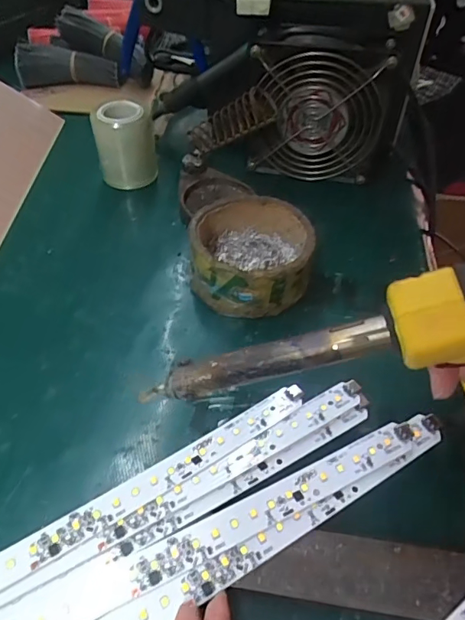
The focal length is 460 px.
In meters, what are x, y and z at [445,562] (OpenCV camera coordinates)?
(0.099, 0.117, 0.214)

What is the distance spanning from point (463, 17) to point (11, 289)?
758 mm

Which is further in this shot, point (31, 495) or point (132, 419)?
point (132, 419)

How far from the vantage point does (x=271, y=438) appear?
24.7 cm

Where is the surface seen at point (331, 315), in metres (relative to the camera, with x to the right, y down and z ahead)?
(0.072, 0.004, 0.334)

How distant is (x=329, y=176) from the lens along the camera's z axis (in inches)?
16.85

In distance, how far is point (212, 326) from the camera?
0.327 metres

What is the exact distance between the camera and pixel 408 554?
0.708ft

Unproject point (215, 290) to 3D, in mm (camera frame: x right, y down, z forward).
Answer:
(-12, -13, 317)

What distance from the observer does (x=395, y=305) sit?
15.7 centimetres

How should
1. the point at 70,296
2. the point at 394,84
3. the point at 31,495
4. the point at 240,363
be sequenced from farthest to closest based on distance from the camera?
1. the point at 394,84
2. the point at 70,296
3. the point at 31,495
4. the point at 240,363

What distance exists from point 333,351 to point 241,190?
0.273 m

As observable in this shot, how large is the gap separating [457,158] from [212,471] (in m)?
0.942

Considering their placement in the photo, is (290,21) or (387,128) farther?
(387,128)

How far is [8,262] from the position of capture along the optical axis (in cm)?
35.5

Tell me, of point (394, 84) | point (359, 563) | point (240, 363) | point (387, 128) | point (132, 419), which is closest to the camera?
point (240, 363)

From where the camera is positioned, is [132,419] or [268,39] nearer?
[132,419]

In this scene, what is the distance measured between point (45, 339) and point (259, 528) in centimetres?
18.6

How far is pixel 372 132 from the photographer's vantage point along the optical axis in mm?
417

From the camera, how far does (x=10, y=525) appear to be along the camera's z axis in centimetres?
23.4

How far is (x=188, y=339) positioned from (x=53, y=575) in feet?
0.513

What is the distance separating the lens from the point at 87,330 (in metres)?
0.318

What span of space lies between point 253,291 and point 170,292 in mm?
70
